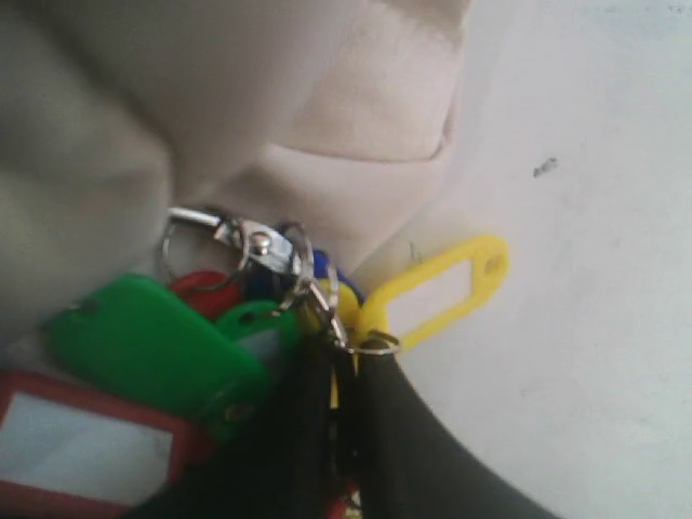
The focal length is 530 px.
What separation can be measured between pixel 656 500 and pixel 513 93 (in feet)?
0.446

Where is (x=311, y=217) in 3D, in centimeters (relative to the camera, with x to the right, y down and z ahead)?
(-0.7, -0.4, 11.6)

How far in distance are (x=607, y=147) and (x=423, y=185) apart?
60mm

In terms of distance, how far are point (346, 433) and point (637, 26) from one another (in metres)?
0.131

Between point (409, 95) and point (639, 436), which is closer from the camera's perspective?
point (409, 95)

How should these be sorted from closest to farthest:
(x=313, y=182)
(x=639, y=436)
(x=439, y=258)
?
(x=313, y=182) → (x=439, y=258) → (x=639, y=436)

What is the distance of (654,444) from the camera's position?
0.167 metres

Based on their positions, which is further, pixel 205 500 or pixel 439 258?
pixel 439 258

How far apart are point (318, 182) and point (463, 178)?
0.051 metres

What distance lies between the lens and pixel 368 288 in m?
0.147

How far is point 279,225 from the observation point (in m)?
0.116

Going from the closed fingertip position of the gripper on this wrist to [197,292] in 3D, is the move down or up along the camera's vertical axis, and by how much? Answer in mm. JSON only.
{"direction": "up", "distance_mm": 20}

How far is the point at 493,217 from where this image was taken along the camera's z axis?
0.149 meters

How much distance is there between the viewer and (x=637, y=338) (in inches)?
6.31

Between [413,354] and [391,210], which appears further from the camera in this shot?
[413,354]

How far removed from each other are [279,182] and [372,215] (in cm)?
2.4

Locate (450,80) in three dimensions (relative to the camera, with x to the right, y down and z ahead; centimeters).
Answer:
(2.3, -3.5, 11.9)

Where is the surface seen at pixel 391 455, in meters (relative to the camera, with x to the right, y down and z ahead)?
(0.006, 0.030, 0.074)

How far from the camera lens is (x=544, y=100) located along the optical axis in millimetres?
146

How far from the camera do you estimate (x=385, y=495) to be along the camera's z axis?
0.216 ft

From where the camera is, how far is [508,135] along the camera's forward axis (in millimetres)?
146

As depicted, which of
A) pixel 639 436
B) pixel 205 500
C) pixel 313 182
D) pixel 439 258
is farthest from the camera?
pixel 639 436

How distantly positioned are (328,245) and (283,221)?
1.3cm

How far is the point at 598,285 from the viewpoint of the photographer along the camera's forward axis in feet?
0.512

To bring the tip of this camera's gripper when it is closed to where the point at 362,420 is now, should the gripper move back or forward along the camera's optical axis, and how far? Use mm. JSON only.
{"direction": "back", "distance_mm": 37}

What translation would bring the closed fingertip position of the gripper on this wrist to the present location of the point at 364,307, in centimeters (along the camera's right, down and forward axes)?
(0.5, -1.4, 1.0)

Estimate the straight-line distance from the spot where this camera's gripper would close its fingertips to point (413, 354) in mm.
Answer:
38
